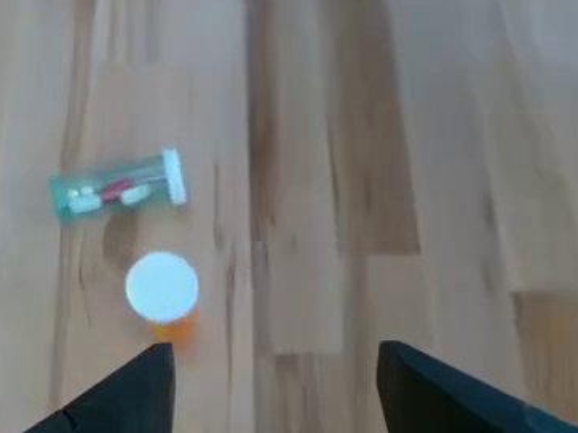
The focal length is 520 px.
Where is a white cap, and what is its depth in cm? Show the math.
Position in the image: (165, 293)
Edges: (125, 287), (198, 287)
Size in the image = 198 - 125 = 73 px
True size ≈ 2.7 cm
Distance = focal length · true size / size in the image = 520 · 2.7 / 73 = 19.2 cm
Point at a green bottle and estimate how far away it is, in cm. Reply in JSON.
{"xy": [118, 189], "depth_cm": 25.8}
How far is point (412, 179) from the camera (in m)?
0.28
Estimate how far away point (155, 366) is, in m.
0.09
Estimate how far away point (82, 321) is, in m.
0.24
